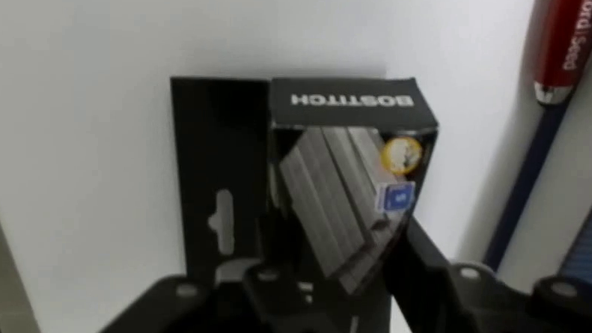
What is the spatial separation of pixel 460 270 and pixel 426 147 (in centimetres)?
3.1

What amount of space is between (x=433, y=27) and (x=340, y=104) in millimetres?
45

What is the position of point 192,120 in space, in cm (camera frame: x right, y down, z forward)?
(-3.5, -1.6, 18.2)

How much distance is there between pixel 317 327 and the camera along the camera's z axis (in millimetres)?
99

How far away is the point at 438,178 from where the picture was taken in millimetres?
207

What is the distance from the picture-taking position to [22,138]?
18.5cm

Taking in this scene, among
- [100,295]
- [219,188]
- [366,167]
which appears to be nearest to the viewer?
[366,167]

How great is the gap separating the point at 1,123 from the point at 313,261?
0.118 meters

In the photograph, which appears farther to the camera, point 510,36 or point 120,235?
point 120,235

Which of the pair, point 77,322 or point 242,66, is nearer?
point 242,66

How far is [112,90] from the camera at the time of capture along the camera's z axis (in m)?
0.177

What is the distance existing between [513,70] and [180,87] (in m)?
0.106

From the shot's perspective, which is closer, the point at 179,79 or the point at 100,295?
the point at 179,79

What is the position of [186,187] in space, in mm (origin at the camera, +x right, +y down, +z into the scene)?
(-40, 8, 195)

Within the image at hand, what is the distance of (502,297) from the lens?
0.124 metres

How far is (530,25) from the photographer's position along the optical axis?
0.577 ft

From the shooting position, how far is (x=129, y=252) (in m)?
0.216

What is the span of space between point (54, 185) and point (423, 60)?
0.136 metres

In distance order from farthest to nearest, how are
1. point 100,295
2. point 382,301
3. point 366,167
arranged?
point 100,295 → point 382,301 → point 366,167

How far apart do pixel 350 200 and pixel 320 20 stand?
0.190ft

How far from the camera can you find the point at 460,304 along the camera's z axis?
0.114 meters

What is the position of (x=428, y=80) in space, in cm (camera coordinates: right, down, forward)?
(4.2, -2.7, 18.4)

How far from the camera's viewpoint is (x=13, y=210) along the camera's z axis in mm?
201
